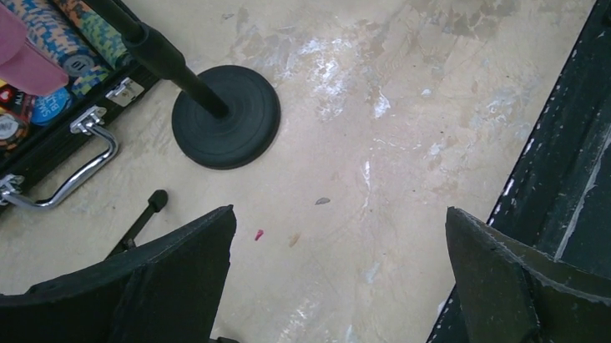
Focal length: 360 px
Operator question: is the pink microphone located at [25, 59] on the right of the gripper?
No
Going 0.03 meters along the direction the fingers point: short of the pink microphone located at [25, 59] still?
Yes
